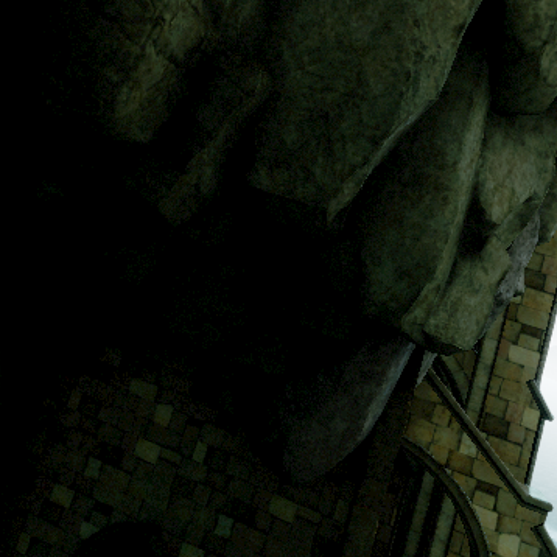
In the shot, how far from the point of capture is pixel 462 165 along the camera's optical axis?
8.41 metres

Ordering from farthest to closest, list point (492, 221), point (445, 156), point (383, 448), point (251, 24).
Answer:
1. point (383, 448)
2. point (492, 221)
3. point (445, 156)
4. point (251, 24)

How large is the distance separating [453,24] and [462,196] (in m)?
2.91

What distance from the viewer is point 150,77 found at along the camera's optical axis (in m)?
5.52

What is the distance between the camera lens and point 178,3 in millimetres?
5296

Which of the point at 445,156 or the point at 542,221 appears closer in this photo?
the point at 445,156

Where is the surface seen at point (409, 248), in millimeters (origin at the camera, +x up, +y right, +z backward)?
(583, 2351, -8908)

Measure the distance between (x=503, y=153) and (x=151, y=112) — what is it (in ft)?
21.7

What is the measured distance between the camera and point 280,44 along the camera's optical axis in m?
7.32

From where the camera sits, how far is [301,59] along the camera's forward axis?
7.27 meters

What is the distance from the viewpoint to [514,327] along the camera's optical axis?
18397mm

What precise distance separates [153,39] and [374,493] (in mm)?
9681

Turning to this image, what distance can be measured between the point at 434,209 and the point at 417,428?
8285 mm

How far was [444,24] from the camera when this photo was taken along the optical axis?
7071mm

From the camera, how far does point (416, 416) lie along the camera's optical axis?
14.8 meters

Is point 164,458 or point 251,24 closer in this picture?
point 251,24

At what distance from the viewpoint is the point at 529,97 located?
336 inches

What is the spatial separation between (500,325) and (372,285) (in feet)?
36.9

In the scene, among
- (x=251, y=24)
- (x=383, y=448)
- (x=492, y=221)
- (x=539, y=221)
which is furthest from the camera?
(x=539, y=221)

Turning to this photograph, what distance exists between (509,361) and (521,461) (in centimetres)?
328

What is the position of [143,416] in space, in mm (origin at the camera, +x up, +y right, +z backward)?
(-3030, -3061, -12009)

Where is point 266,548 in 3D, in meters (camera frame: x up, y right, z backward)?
(-5.52, -0.24, -11.47)

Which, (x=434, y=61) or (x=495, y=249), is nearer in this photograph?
(x=434, y=61)
